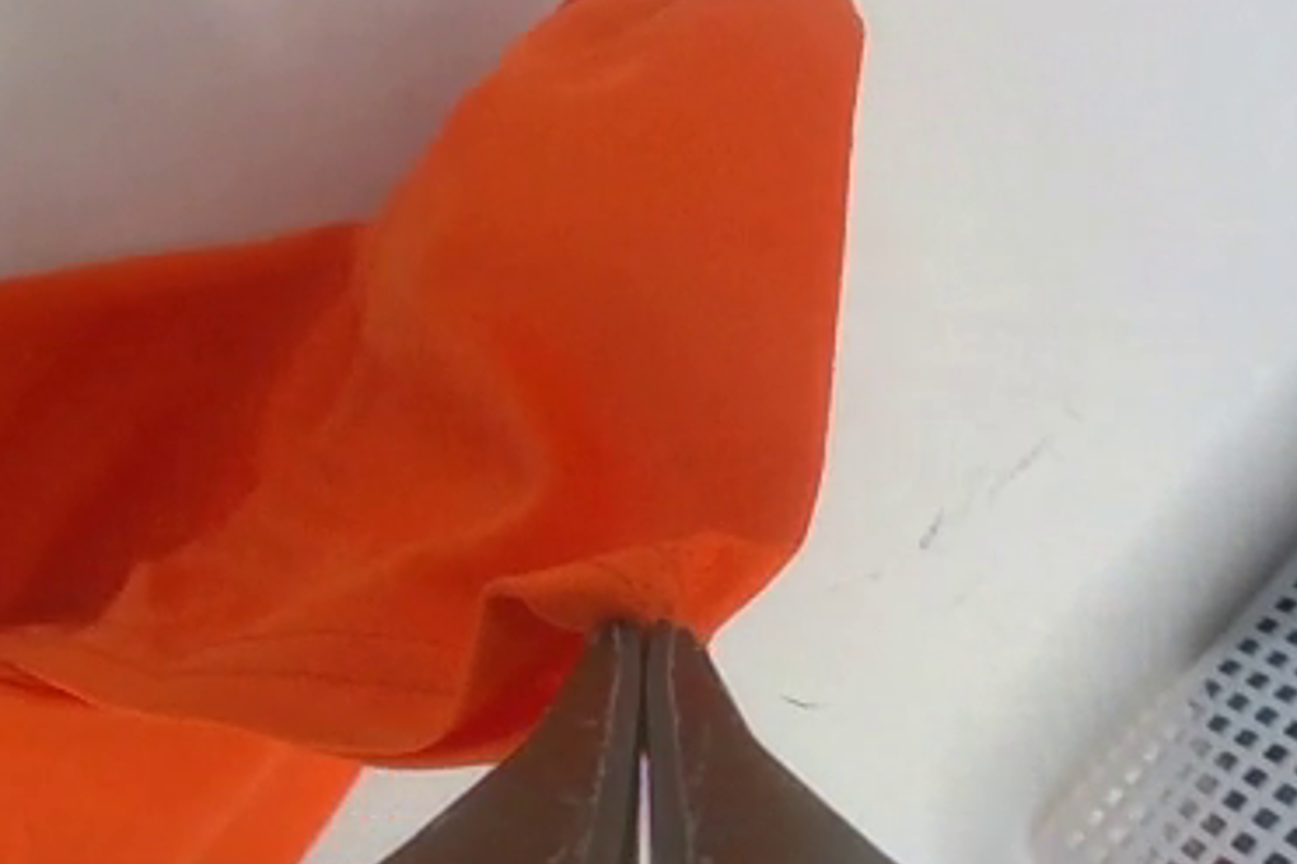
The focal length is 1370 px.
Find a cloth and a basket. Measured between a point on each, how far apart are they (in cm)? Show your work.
Cloth: pixel (61, 575), depth ~ 29.4 cm
Basket: pixel (1256, 774), depth ~ 44.3 cm
Gap in the image plane ~ 33.4 cm
Depth gap = 44.3 - 29.4 = 14.9 cm
Straight-line distance = sqrt(gap in the image plane**2 + depth gap**2) = sqrt(33.4**2 + 14.9**2) = 36.6 cm
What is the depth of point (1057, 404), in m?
0.428
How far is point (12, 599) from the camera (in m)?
0.291
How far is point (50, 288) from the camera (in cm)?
28.2
